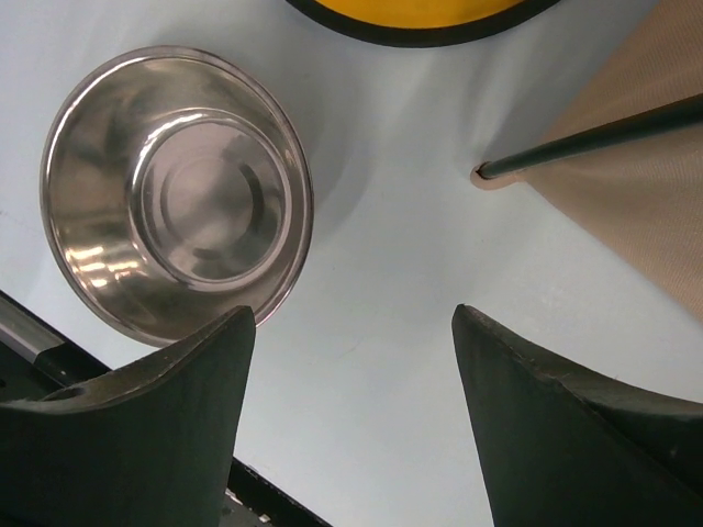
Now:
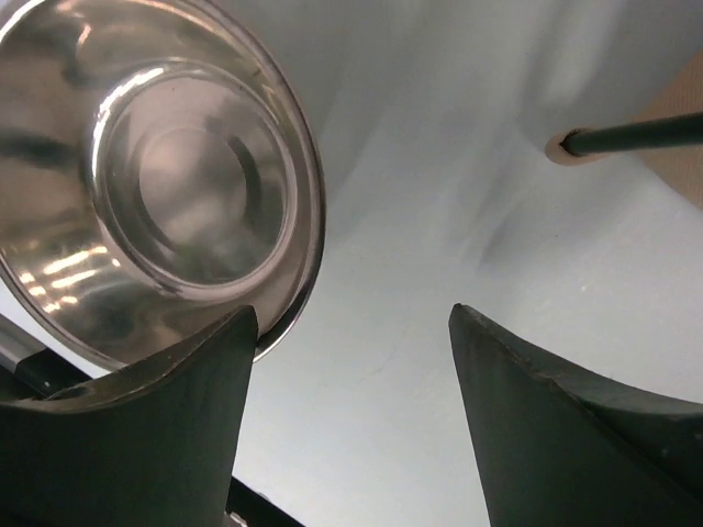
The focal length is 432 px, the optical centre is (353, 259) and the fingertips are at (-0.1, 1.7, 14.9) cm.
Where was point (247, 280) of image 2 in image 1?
[248, 276]
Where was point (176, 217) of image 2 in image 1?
[193, 225]
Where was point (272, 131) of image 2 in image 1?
[274, 159]
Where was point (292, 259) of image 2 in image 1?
[283, 261]
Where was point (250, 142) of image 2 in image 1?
[257, 168]
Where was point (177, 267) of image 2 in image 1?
[190, 265]
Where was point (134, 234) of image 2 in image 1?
[161, 237]
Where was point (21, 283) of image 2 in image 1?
[67, 261]
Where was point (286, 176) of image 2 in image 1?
[282, 192]
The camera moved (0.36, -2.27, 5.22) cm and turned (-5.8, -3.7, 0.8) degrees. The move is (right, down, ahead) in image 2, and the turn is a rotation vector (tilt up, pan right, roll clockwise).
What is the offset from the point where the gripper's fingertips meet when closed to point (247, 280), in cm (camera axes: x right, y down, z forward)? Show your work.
Match in image 1: (248, 276)
Lens distortion: small
Corrected for the turn = (248, 276) rotated by (5.8, 3.7, -0.8) degrees = (277, 234)
Disparity in y = 234 - 280 = -46 px
Pixels from centre = 234 - 259 = -25 px
Depth = (focal length * move down - pixels from centre * move ahead) / disparity = (432 * (-2.27) - (-25) * 5.22) / (-46) = (-980.64 - (-130.5)) / (-46) = -850.14 / (-46) = 18.5 cm
Right of the camera = (x - centre x) * depth / focal length = (247 - 353) * 18.5 / 432 = -4.5 cm
Down from the camera = (y - centre y) * depth / focal length = (280 - 259) * 18.5 / 432 = 0.9 cm
Offset = (right, down, depth) - fingertips = (-4.5, 0.9, 18.5) - (-0.1, 1.7, 14.9) = (-4.4, -0.8, 3.6) cm
Between the fingers? no
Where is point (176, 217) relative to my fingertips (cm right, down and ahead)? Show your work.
Match in image 1: (193, 225)
Lens distortion: small
Corrected for the turn = (193, 225) rotated by (5.8, 3.7, -0.8) degrees = (221, 184)
Disparity in x = 221 - 176 = 45 px
Pixels from centre = 221 - 353 = -132 px
Depth = (focal length * move right - pixels from centre * move ahead) / disparity = (432 * 0.36 - (-132) * 5.22) / 45 = (155.52 - (-689.04)) / 45 = 844.56 / 45 = 18.8 cm
Right of the camera = (x - centre x) * depth / focal length = (176 - 353) * 18.8 / 432 = -7.7 cm
Down from the camera = (y - centre y) * depth / focal length = (217 - 259) * 18.8 / 432 = -1.8 cm
Offset = (right, down, depth) - fingertips = (-7.7, -1.8, 18.8) - (-0.1, 1.7, 14.9) = (-7.6, -3.5, 3.9) cm
Between the fingers? no
